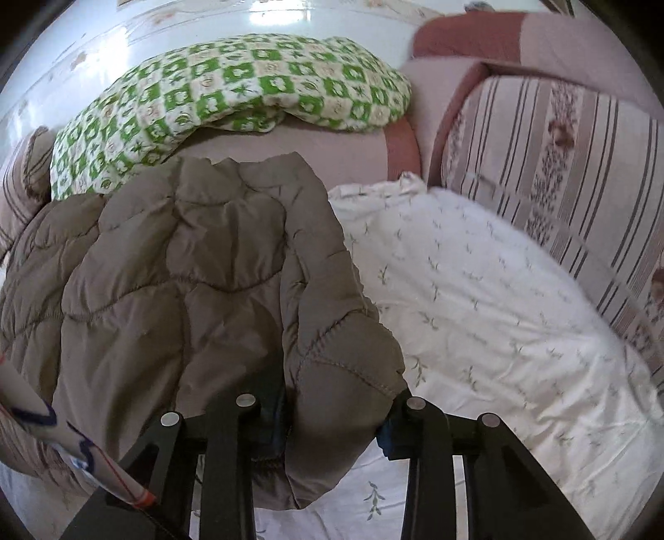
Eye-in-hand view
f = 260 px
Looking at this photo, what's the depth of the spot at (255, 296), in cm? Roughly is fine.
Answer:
15
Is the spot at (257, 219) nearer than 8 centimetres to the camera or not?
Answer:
nope
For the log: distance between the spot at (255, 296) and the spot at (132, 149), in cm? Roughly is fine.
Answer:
35
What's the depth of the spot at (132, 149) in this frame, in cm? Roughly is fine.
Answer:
26
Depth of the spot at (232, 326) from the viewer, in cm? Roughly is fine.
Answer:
13
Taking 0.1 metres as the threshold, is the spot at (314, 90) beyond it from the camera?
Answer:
yep
